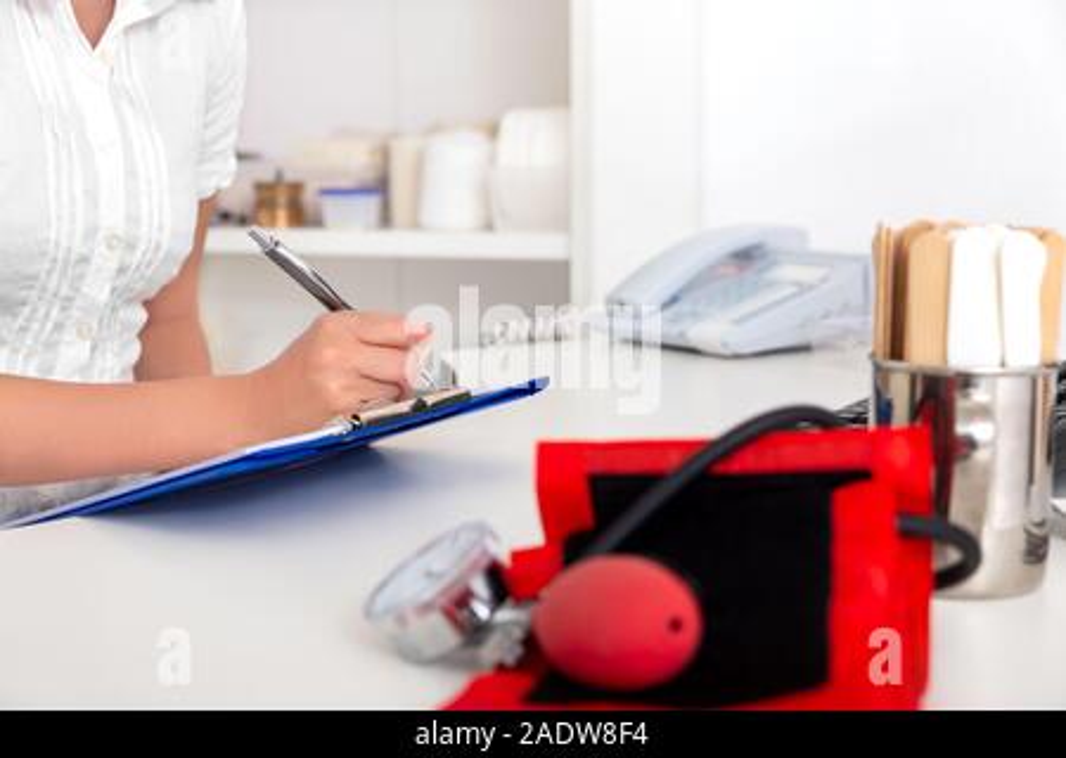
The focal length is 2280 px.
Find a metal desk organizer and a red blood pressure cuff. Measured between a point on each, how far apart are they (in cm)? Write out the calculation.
Metal desk organizer: at (984, 460), depth ≈ 89.4 cm
Red blood pressure cuff: at (754, 567), depth ≈ 80.3 cm
Gap across the image ≈ 10.5 cm
Depth gap = 89.4 − 80.3 = 9.1 cm
Straight-line distance = √(gap across the image² + depth gap²) = √(10.5² + 9.1²) = 13.9 cm
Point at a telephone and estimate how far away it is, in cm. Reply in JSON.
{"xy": [742, 294], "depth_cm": 165.9}
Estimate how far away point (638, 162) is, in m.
2.00
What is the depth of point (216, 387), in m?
1.16
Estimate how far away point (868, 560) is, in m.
0.82
